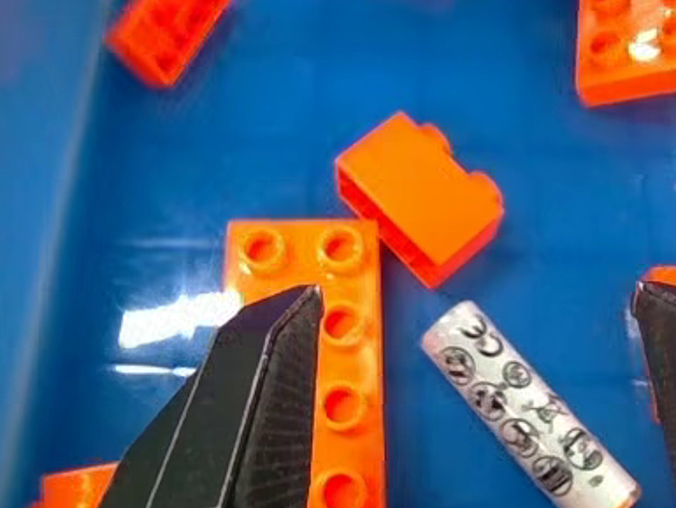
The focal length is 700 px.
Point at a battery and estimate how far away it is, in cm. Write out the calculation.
Location: (529, 417)
Edge pixels: (502, 443), (557, 396)
Size in the image = √((557 - 502)² + (443 - 396)²) = 72 px
Physical size ≈ 1.4 cm
Distance from the camera = focal length × physical size / size in the image = 700 × 1.4 / 72 = 13.6 cm
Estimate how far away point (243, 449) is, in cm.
6.5
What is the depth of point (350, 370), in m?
0.132
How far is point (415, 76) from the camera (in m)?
0.171
